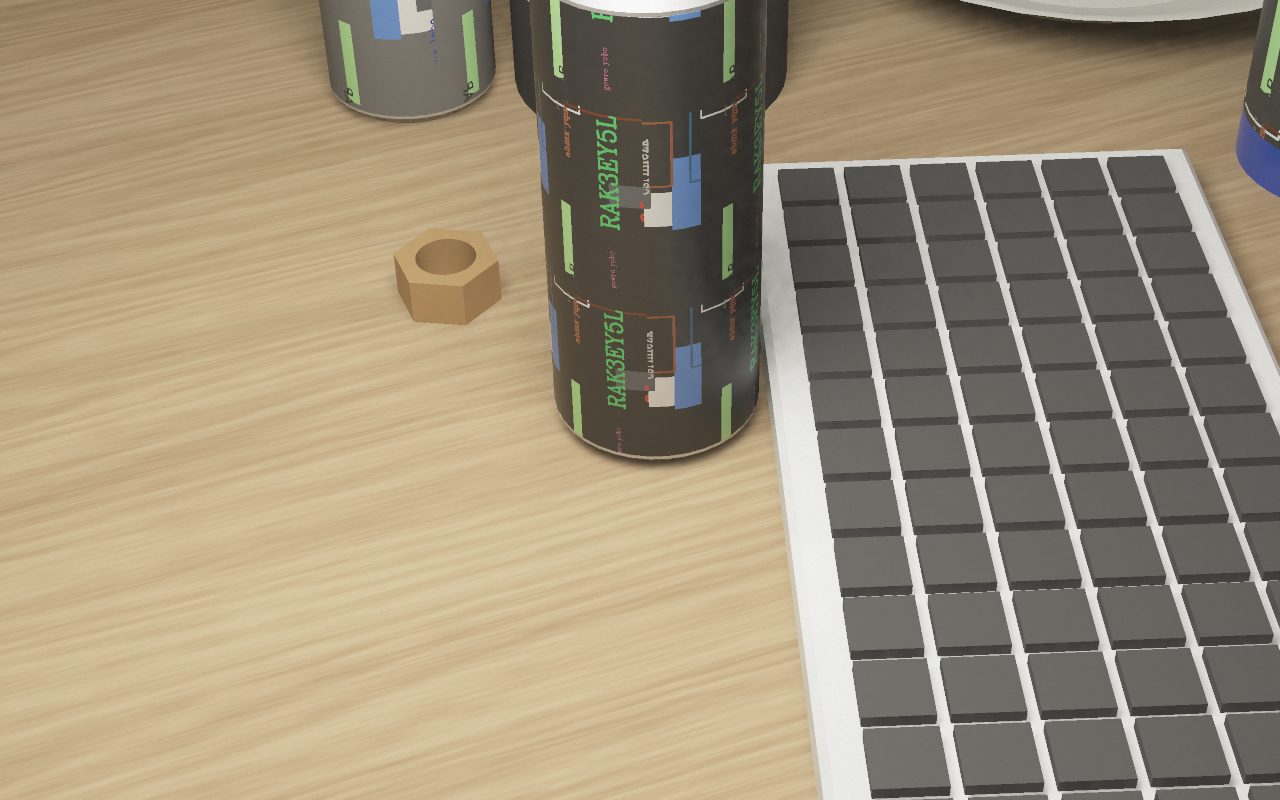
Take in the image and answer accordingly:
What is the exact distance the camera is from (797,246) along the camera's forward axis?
55.8cm

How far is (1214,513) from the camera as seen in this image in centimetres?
47.1

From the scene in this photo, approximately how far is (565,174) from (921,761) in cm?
15.4

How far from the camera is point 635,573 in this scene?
0.48 metres

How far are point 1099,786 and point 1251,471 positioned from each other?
0.346 feet

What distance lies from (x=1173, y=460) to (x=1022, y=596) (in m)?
0.06

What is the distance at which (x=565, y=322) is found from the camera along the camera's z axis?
19.48 inches

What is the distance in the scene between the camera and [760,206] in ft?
1.58

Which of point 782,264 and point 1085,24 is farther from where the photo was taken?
point 1085,24

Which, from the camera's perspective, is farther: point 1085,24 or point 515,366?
point 1085,24

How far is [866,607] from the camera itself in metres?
0.45

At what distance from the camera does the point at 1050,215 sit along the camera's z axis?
568 mm

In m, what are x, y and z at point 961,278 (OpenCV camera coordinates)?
(0.086, -0.032, 0.543)

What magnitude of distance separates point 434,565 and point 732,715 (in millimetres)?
85

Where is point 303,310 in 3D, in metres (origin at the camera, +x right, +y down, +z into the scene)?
(-0.094, -0.025, 0.565)

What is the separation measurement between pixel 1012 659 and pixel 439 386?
0.583 ft

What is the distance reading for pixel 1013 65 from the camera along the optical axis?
0.66 meters

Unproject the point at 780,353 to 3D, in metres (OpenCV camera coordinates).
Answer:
(0.036, -0.012, 0.524)

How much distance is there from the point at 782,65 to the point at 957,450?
195 mm

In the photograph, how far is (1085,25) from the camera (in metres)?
0.68

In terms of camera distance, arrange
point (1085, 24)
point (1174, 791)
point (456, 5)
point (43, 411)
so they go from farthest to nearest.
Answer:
1. point (1085, 24)
2. point (456, 5)
3. point (43, 411)
4. point (1174, 791)

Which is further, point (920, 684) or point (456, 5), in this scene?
point (456, 5)

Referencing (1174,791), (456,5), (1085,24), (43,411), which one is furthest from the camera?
(1085,24)
